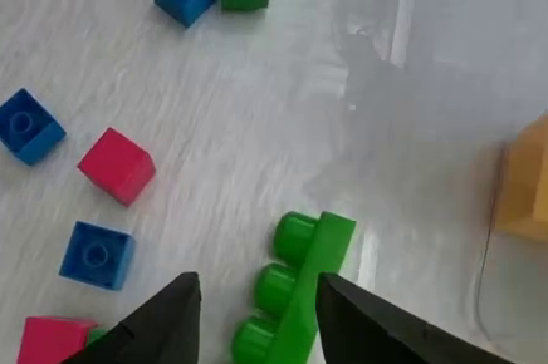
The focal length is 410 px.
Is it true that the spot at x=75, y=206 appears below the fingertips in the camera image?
no
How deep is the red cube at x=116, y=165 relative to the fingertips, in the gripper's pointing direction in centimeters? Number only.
12.9
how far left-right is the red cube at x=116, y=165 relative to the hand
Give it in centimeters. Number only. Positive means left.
+6.6
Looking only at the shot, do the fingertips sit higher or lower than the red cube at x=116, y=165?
lower
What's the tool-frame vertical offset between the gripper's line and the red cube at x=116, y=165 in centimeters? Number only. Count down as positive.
-0.8
